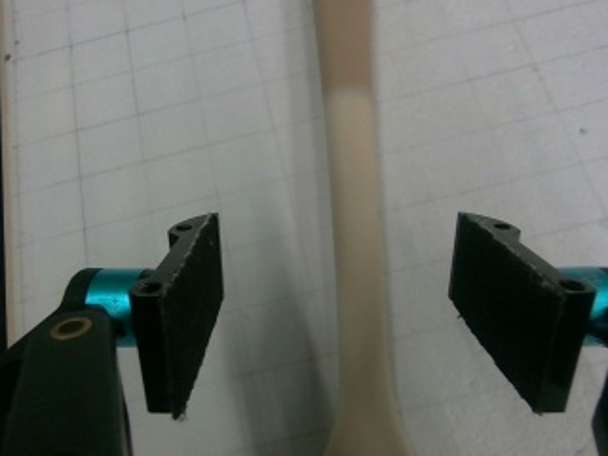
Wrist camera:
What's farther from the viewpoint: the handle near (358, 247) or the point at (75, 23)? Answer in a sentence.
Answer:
Between the handle near (358, 247) and the point at (75, 23), the object deeper in the scene is the point at (75, 23).
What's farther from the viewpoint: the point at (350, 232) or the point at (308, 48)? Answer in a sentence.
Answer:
Between the point at (350, 232) and the point at (308, 48), the object deeper in the scene is the point at (308, 48).
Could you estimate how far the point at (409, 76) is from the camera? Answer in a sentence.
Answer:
As far as I can tell, the point at (409, 76) is 14.5 centimetres from the camera.
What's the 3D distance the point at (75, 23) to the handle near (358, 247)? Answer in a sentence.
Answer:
A straight line from the point at (75, 23) to the handle near (358, 247) would be 14.4 centimetres long.
